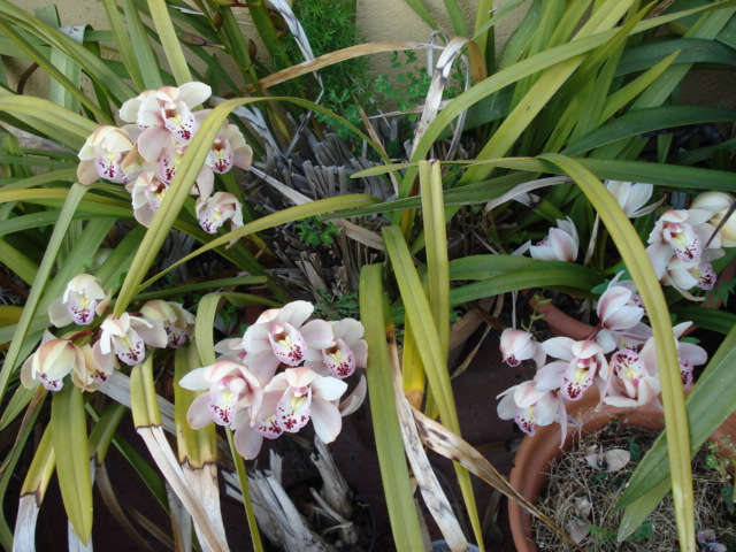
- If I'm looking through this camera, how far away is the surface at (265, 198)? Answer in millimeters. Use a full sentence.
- The surface at (265, 198) is at a depth of 1156 mm.
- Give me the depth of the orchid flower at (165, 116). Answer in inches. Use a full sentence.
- The distance between the lens and the orchid flower at (165, 116) is 33.8 in.
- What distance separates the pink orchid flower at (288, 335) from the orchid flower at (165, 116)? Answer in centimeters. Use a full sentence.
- In the real scene, the pink orchid flower at (288, 335) and the orchid flower at (165, 116) are separated by 22.4 cm, point to point.
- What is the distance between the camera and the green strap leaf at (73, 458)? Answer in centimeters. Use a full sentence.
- The camera is separated from the green strap leaf at (73, 458) by 89.1 cm.
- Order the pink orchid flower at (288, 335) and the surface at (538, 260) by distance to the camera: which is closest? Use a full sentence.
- Depth-wise, of the pink orchid flower at (288, 335) and the surface at (538, 260), the nearer is the pink orchid flower at (288, 335).
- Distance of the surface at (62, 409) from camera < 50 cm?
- no
